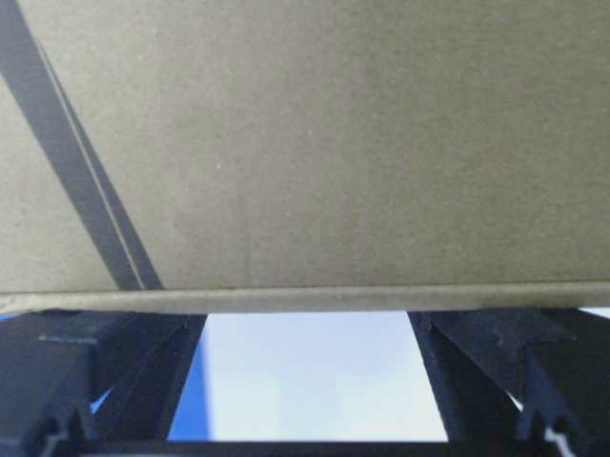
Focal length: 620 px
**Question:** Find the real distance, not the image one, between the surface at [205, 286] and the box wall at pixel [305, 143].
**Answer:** 0.031 metres

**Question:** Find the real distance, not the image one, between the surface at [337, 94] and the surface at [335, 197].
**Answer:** 0.016 metres

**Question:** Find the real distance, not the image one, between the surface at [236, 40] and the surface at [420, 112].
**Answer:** 0.028 metres

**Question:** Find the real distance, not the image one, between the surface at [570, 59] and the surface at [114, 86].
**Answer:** 0.063 metres

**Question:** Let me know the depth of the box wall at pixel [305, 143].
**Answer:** 0.091 metres

